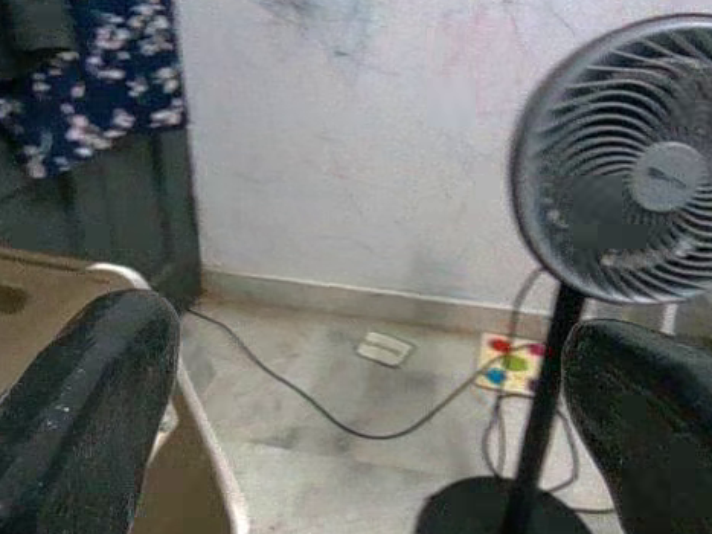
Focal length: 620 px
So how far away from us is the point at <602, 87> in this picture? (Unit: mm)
544 millimetres.
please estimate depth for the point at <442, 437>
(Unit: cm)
115.4 centimetres.
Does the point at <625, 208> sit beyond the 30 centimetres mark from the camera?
Yes.
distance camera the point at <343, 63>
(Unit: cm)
124.8 centimetres.
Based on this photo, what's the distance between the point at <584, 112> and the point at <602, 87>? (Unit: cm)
2.4 centimetres.
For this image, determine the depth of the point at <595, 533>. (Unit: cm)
97.4 centimetres.
